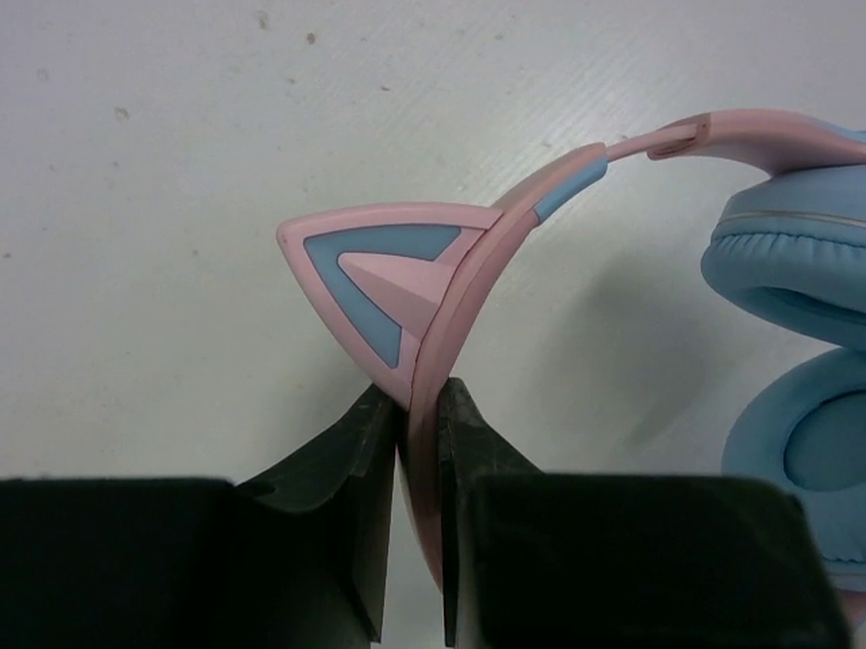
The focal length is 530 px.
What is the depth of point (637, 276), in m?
0.283
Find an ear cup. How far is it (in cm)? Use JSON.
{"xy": [786, 253], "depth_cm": 15.0}
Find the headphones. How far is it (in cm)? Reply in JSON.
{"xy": [398, 276], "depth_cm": 13.0}
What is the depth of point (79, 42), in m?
0.277
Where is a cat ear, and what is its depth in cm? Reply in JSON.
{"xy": [374, 267], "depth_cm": 13.0}
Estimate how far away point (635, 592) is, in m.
0.030
